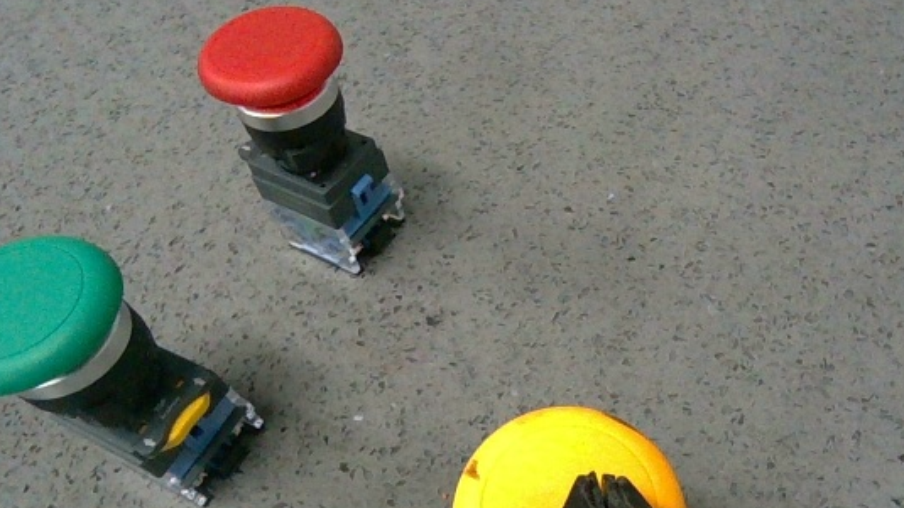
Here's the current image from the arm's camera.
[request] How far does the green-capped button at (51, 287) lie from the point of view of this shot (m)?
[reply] 0.14 m.
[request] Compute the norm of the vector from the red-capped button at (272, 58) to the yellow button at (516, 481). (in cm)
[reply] 13 cm.
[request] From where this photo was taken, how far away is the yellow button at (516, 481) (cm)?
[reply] 11 cm.
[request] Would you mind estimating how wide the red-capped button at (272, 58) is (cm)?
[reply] 4 cm.
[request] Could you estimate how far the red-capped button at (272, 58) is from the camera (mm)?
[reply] 174 mm.
